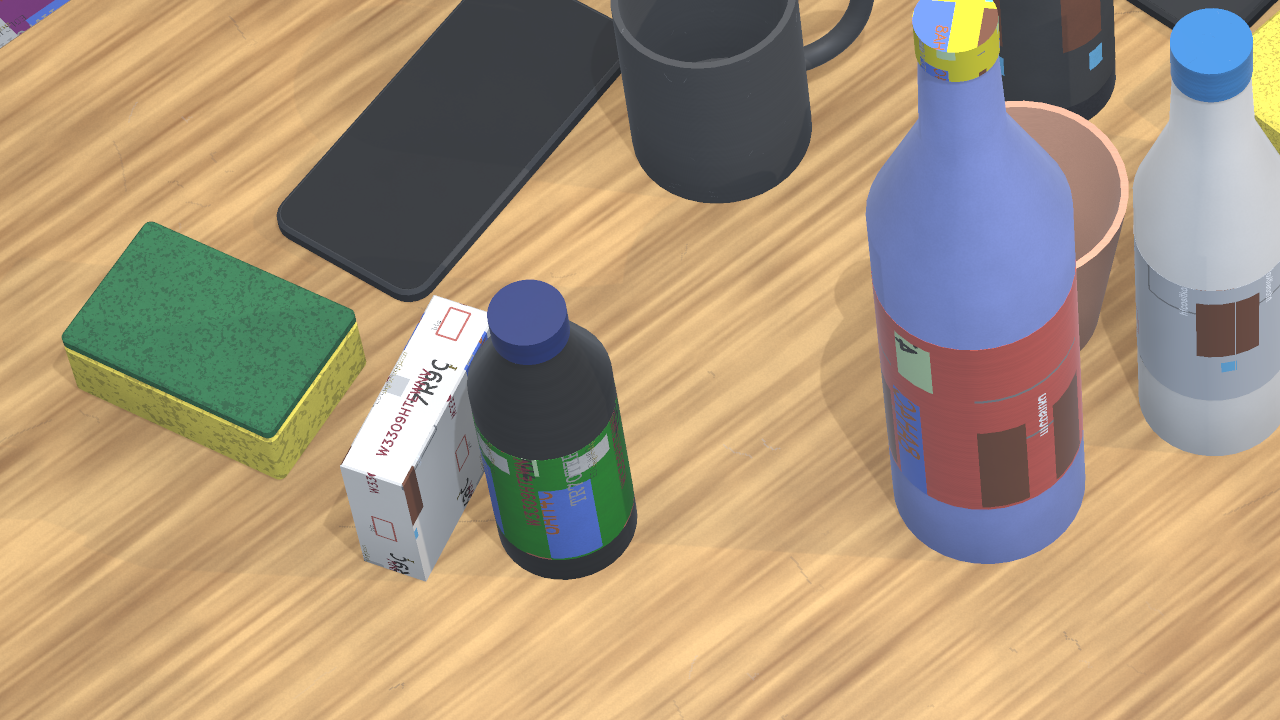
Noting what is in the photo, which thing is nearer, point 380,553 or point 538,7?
point 380,553

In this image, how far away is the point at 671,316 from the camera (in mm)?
2167

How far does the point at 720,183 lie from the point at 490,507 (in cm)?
17.2

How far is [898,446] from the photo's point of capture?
2.053 metres

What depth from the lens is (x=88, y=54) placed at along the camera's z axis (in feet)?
7.451

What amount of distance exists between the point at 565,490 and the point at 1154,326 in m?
0.235

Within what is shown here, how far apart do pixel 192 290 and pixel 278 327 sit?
0.041 meters

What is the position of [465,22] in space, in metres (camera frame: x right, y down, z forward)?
(-0.074, -0.142, 2.251)

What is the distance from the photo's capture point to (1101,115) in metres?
2.203

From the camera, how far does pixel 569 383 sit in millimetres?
2011

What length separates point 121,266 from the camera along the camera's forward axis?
2.161 m

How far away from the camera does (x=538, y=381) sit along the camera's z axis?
2.006 m

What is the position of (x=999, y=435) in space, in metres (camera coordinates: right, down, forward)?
(0.136, 0.028, 2.012)

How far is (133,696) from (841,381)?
31.0 centimetres

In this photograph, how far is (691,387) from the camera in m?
2.147

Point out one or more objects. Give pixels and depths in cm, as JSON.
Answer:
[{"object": "phone", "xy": [452, 140], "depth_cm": 221.7}]

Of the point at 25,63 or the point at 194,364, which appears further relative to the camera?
the point at 25,63
